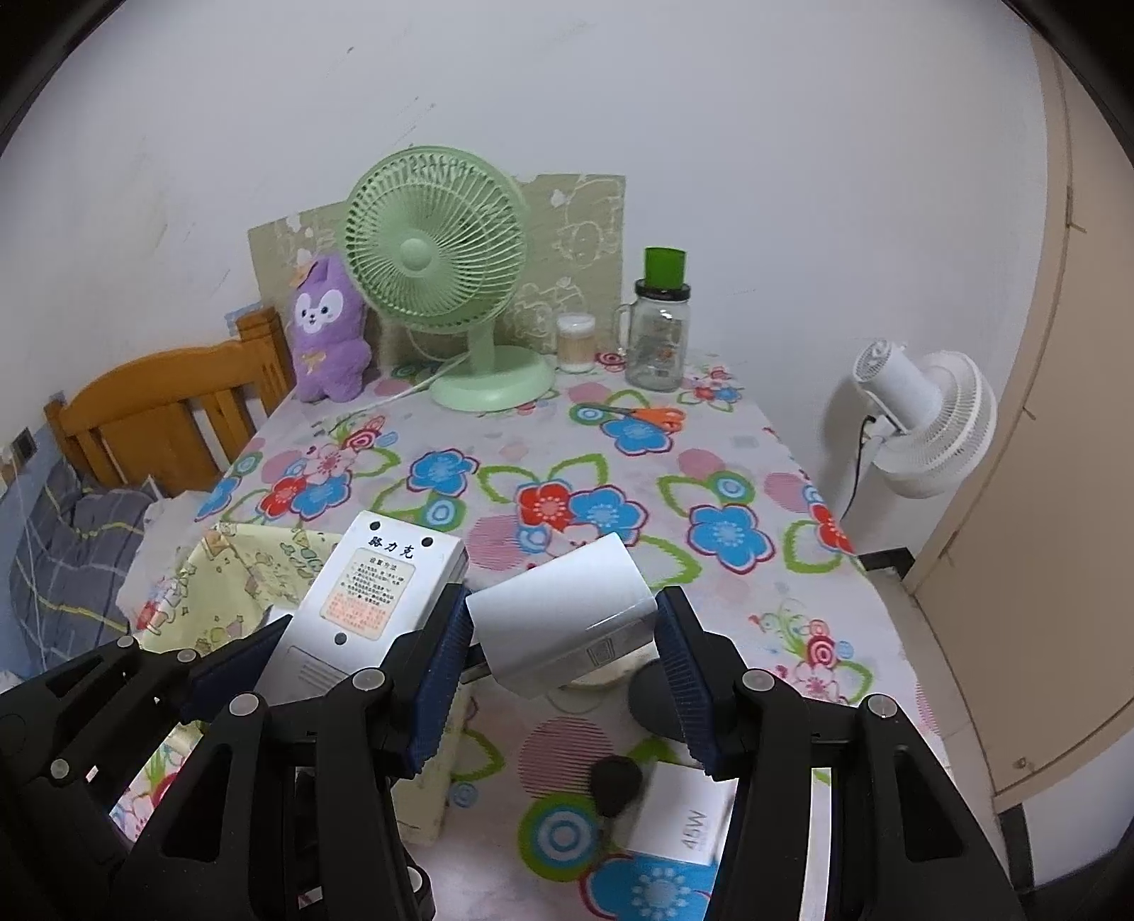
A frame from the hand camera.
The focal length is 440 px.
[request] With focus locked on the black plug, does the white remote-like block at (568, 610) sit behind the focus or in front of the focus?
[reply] In front of the focus
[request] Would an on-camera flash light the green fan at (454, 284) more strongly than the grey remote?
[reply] No
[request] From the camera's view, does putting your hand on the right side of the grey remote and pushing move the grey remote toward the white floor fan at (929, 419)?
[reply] No
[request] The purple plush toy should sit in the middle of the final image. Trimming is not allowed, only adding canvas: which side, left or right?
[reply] Left
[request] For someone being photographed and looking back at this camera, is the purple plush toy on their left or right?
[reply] Right
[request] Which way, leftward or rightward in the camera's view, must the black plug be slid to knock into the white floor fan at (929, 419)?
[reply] Rightward
